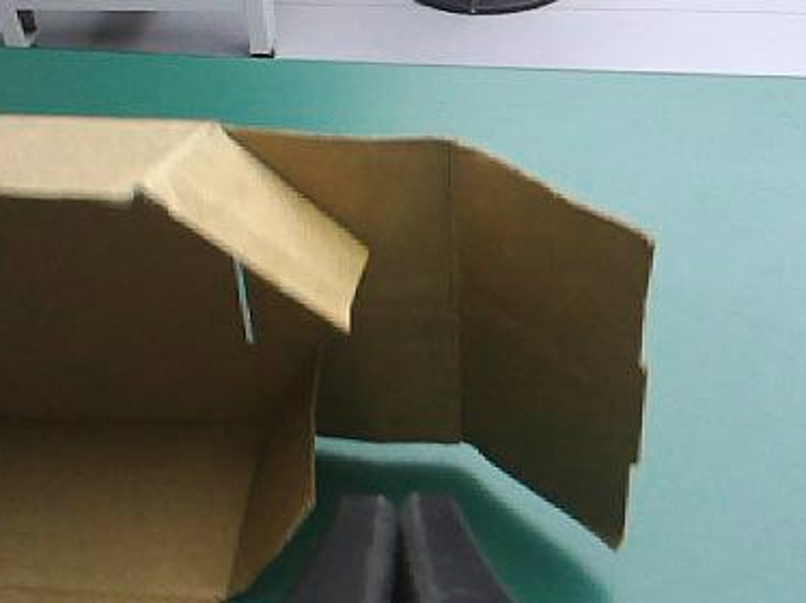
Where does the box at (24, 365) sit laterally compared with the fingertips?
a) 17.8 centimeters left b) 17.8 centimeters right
a
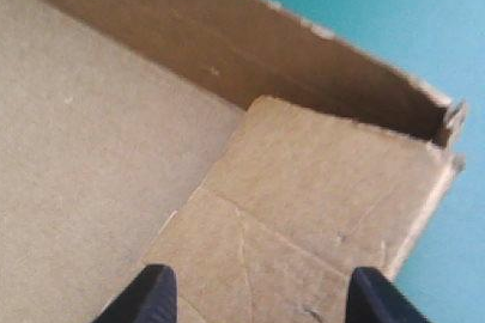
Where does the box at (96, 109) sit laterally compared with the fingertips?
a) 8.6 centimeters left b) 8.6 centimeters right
a
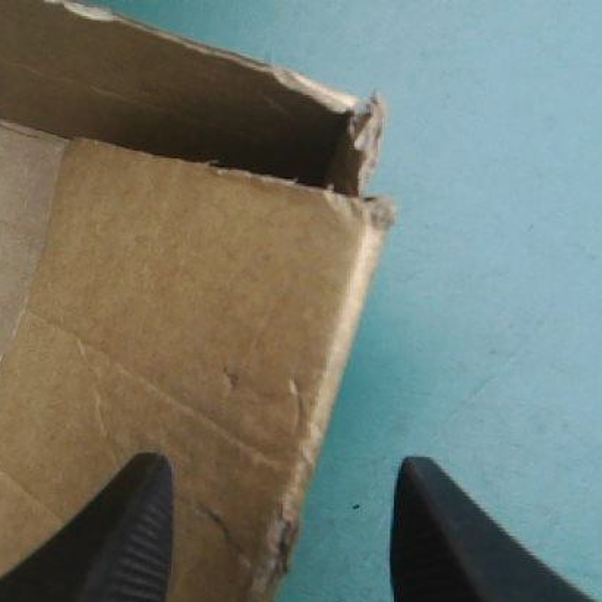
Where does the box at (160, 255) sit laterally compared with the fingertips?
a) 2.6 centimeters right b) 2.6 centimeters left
b
